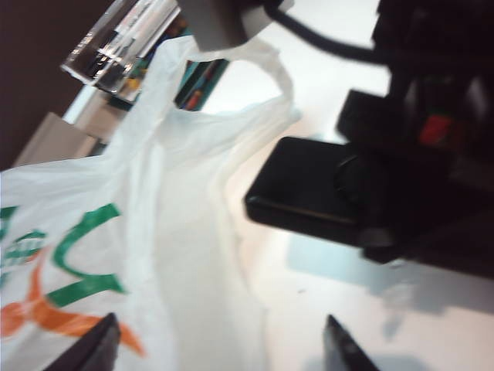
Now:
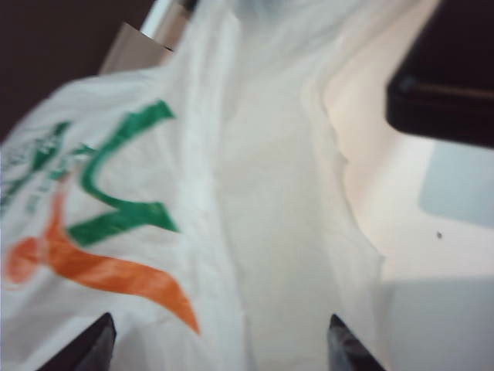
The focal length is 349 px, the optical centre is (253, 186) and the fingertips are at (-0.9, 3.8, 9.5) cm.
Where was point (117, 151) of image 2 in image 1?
[79, 238]
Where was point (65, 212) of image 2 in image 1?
[42, 283]
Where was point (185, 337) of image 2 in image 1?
[135, 362]
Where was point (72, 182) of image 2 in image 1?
[45, 260]
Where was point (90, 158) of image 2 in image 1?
[54, 242]
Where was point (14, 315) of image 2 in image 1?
[9, 358]
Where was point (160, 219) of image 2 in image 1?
[114, 286]
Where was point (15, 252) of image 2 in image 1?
[1, 313]
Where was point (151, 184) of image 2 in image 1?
[106, 262]
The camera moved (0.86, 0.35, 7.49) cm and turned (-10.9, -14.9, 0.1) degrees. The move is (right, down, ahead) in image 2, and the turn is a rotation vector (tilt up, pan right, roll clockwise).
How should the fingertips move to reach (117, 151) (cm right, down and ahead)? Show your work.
Same point in image 1: (79, 238)
Lens distortion: small
Without the rotation = (79, 238) rotated by (10.9, 14.9, -0.1) degrees = (183, 169)
Parallax in x = 183 - 117 = 66 px
Pixels from centre = 183 - 253 = -70 px
Depth = (focal length * move right - pixels from centre * move ahead) / parallax = (349 * 0.86 - (-70) * 7.49) / 66 = (300.14 - (-524.3)) / 66 = 824.44 / 66 = 12.5 cm
Right of the camera = (x - centre x) * depth / focal length = (117 - 253) * 12.5 / 349 = -4.9 cm
Down from the camera = (y - centre y) * depth / focal length = (151 - 186) * 12.5 / 349 = -1.3 cm
From the fingertips = (right, down, depth) - fingertips = (-4.9, -1.3, 12.5) - (-0.9, 3.8, 9.5) = (-4.0, -5.1, 3.0) cm
Is that point where the fingertips would close? no
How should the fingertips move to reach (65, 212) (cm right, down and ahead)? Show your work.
Same point in image 1: (42, 283)
Lens distortion: small
Without the rotation = (42, 283) rotated by (10.9, 14.9, -0.1) degrees = (156, 208)
Parallax in x = 156 - 65 = 91 px
Pixels from centre = 156 - 253 = -97 px
Depth = (focal length * move right - pixels from centre * move ahead) / parallax = (349 * 0.86 - (-97) * 7.49) / 91 = (300.14 - (-726.53)) / 91 = 1026.67 / 91 = 11.3 cm
Right of the camera = (x - centre x) * depth / focal length = (65 - 253) * 11.3 / 349 = -6.1 cm
Down from the camera = (y - centre y) * depth / focal length = (212 - 186) * 11.3 / 349 = 0.8 cm
From the fingertips = (right, down, depth) - fingertips = (-6.1, 0.8, 11.3) - (-0.9, 3.8, 9.5) = (-5.2, -3.0, 1.8) cm
Is that point where the fingertips would close? no
